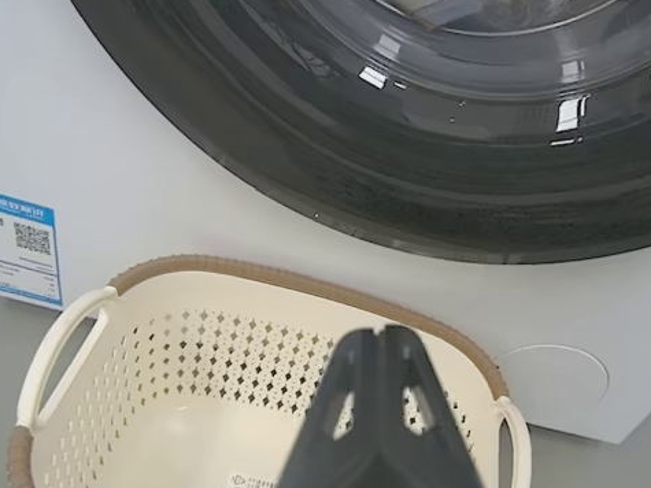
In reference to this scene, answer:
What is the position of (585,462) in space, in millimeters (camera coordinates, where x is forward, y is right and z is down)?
(575, 232, 196)

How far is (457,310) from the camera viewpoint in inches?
19.58

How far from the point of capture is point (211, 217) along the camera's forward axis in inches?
18.47

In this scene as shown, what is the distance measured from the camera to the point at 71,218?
490mm

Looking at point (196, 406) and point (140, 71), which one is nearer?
point (140, 71)

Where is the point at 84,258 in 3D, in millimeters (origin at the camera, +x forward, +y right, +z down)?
(517, -179, 11)

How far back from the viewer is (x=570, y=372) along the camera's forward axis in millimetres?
526

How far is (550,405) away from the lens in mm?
557

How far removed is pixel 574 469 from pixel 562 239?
0.291m

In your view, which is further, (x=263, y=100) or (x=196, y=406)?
(x=196, y=406)

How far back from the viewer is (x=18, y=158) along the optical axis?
0.461 metres

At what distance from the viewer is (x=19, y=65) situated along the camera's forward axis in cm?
41.0

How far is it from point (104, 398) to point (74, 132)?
17.8 cm

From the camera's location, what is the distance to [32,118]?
43.6cm

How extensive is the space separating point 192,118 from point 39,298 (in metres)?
0.270

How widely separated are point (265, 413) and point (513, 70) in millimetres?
337

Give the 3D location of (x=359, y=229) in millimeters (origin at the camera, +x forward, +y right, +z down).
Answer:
(402, 21, -8)

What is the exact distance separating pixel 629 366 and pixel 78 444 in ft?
1.329

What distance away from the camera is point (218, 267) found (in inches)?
18.97

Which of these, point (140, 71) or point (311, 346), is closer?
point (140, 71)

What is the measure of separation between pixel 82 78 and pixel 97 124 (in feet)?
0.105
